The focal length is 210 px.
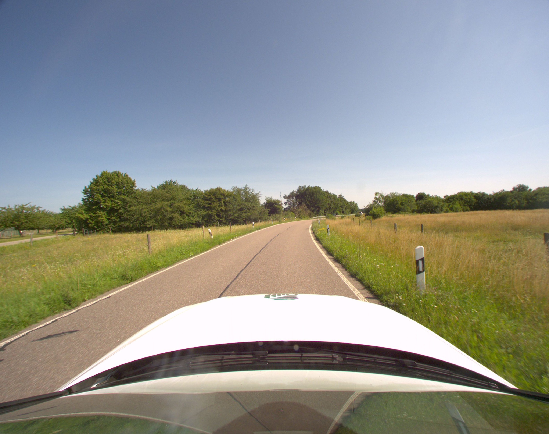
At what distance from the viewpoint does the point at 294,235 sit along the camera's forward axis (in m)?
16.2

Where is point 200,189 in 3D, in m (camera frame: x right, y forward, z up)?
(-20.03, 52.88, 6.63)

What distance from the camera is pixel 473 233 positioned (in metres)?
16.4

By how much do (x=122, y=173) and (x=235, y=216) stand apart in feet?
81.2

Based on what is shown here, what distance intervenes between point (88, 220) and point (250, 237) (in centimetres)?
4336

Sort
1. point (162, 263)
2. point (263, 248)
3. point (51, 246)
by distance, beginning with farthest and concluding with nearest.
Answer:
1. point (51, 246)
2. point (263, 248)
3. point (162, 263)

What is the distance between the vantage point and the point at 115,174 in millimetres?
41947

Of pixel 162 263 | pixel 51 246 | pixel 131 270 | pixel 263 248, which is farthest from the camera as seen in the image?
pixel 51 246

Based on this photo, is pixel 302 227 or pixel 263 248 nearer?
pixel 263 248

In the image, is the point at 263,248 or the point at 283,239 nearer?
the point at 263,248

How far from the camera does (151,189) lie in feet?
138

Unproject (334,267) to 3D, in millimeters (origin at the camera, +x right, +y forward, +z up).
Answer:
(1693, 6140, -1514)

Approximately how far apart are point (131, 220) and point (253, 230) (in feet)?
104

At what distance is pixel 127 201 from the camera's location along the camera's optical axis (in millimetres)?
40104

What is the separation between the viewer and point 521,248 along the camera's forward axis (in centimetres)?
640

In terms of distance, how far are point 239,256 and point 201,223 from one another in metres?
42.5

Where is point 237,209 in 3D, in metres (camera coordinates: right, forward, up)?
(-9.87, 49.97, 1.51)

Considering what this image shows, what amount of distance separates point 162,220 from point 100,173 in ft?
45.6

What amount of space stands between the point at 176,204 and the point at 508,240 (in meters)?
45.4

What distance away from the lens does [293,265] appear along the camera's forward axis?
21.2 feet

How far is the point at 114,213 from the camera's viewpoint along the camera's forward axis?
3939cm

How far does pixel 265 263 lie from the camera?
22.3 ft
